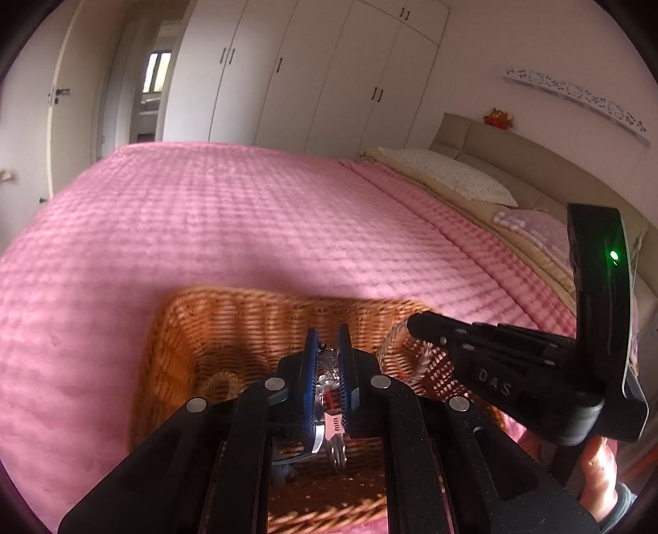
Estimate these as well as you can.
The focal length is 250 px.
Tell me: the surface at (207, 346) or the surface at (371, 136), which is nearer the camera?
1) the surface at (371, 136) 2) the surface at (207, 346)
2)
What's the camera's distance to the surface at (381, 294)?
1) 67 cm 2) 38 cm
2)
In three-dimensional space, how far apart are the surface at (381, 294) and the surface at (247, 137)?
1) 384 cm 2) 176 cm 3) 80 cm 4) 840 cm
2)
